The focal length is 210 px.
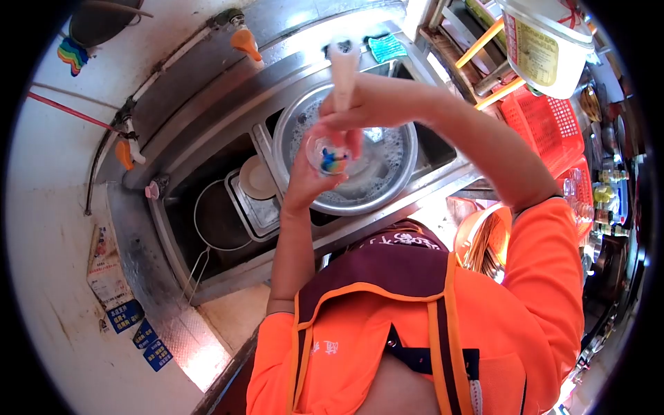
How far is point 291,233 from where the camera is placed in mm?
353

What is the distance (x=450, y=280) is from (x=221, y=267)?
2.739 feet

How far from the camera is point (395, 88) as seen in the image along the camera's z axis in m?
0.158

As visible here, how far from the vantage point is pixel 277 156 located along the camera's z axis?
1.634 ft

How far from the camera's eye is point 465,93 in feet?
1.607

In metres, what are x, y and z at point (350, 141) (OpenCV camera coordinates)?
(0.024, -0.082, 0.237)

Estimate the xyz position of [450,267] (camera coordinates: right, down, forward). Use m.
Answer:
(0.142, 0.065, 0.213)

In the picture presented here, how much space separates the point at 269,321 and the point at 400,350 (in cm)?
21.2

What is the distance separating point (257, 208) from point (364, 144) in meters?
0.394

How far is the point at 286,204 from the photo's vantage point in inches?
13.67

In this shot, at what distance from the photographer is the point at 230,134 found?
1.669ft

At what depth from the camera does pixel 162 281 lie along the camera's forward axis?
0.516 metres

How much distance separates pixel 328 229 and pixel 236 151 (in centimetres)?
42.4

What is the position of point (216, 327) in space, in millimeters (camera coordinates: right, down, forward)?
(-419, 431, 624)

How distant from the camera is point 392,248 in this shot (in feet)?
0.924

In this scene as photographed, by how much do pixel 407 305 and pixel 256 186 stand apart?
584 millimetres

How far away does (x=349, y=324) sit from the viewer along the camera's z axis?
0.704ft
